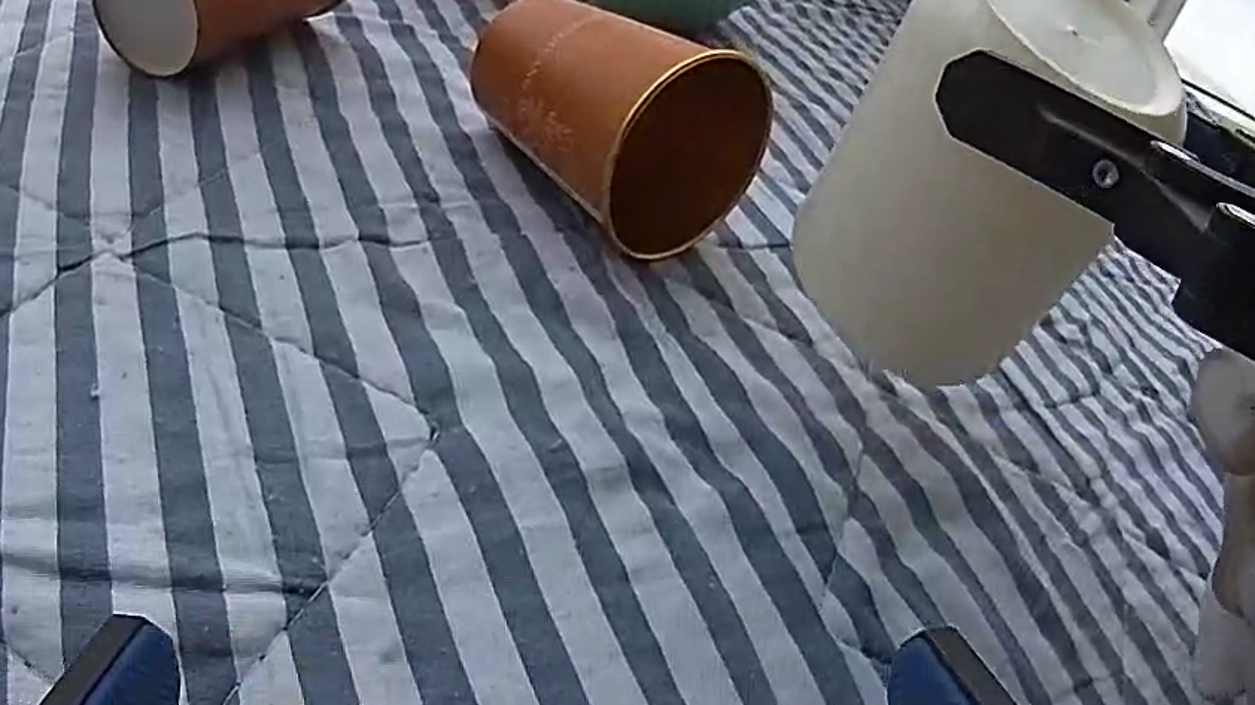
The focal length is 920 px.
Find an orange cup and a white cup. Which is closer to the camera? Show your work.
Orange cup: pixel (625, 108), depth ≈ 25.5 cm
White cup: pixel (932, 255), depth ≈ 20.1 cm
Comparison: 20.1 < 25.5
Answer: white cup
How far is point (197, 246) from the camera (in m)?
0.238
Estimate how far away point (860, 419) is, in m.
0.266
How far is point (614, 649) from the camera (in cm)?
18.4
